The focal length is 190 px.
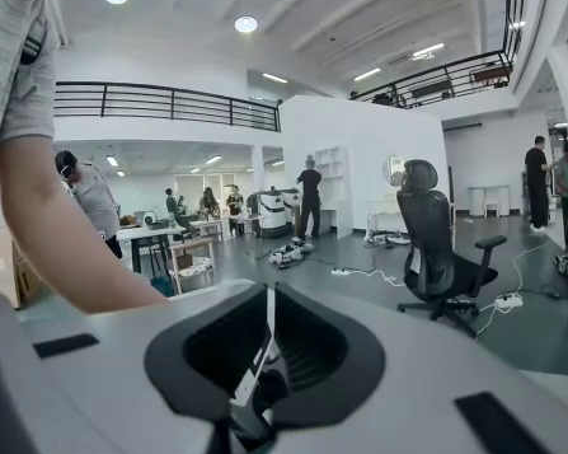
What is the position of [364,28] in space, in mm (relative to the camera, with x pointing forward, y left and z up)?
(3912, -2725, 6162)

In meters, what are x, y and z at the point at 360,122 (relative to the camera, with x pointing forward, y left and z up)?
(3.536, -1.657, 2.153)

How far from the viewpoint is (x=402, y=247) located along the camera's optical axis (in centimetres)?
293.1

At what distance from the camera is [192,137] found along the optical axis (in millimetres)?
3874

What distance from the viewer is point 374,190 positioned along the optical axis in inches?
143.97

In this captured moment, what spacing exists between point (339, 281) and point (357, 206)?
2.265 metres

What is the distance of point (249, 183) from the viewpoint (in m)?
6.074

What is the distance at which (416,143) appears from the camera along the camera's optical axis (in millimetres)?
2872

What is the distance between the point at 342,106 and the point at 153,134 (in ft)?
14.154

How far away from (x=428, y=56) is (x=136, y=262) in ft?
33.645

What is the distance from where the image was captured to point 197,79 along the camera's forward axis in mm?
3667

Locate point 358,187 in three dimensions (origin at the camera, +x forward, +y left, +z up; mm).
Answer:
(3880, -1602, 801)

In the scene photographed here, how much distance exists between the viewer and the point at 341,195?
4116 millimetres

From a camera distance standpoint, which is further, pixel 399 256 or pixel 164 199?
pixel 164 199

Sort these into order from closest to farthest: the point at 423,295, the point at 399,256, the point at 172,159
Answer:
1. the point at 423,295
2. the point at 399,256
3. the point at 172,159

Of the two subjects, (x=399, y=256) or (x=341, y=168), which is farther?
(x=341, y=168)

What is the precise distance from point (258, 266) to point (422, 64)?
8613mm

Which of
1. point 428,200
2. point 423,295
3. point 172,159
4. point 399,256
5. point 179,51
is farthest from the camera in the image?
point 172,159

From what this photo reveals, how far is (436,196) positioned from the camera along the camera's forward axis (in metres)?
0.844

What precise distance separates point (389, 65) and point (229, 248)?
835.5 cm

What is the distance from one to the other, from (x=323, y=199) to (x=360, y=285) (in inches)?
107.03

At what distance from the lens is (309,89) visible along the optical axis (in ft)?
19.436

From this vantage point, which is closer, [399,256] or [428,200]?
[428,200]
